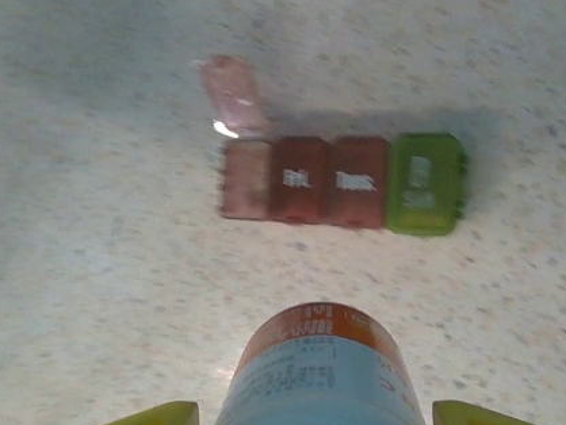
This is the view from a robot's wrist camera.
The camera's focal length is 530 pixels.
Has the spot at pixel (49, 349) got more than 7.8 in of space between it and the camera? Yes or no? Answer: yes
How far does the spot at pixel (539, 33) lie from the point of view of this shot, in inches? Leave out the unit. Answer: 8.4
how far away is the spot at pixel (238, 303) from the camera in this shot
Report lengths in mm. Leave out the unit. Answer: 279
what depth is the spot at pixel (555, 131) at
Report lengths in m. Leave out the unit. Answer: 0.210
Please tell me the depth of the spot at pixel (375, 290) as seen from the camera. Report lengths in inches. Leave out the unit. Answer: 9.6
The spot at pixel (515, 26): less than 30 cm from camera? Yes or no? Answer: yes
